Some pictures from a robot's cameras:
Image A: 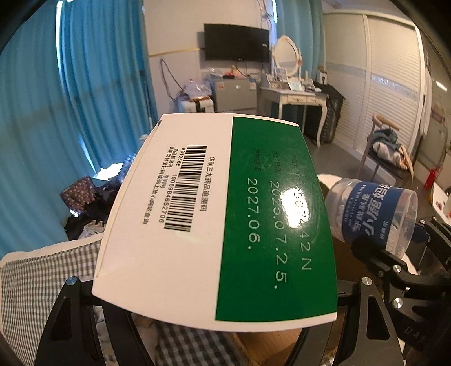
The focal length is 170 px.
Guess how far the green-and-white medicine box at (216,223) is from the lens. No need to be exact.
76mm
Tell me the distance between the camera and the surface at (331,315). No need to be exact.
47mm
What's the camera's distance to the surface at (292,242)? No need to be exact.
70mm
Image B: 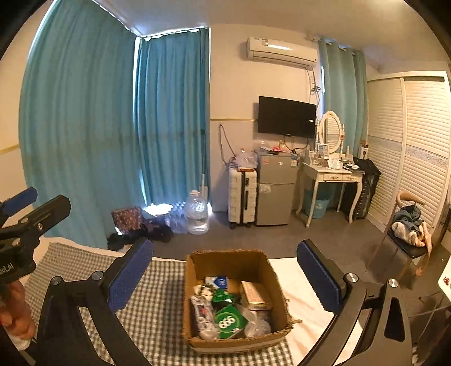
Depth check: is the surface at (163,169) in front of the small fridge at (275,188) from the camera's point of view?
No
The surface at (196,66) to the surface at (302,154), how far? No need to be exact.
1720mm
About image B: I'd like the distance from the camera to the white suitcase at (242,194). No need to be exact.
1762mm
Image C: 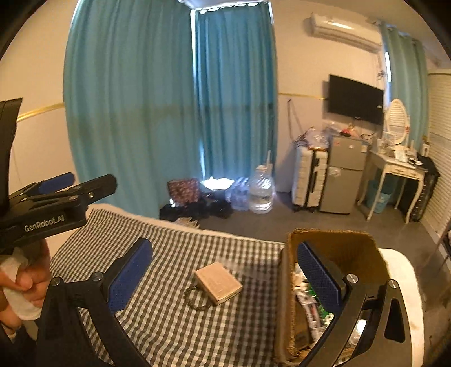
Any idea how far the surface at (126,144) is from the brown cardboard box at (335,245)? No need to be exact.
1276mm
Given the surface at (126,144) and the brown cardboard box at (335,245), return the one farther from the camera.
The surface at (126,144)
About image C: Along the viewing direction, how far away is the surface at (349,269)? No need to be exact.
357mm
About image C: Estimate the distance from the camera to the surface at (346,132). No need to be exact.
1354mm
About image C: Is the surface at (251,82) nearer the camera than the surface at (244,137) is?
Yes
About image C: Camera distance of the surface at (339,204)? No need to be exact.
1524mm
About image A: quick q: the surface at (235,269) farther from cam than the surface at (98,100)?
No
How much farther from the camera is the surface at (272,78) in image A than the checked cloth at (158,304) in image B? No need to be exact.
1038mm
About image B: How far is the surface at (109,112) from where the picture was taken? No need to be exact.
1337mm
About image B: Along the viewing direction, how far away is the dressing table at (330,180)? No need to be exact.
1659mm
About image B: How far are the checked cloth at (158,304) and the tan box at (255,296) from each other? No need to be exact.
309mm
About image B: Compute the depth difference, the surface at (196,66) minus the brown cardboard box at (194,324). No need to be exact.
1401mm
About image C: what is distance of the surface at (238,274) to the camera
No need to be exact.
443mm
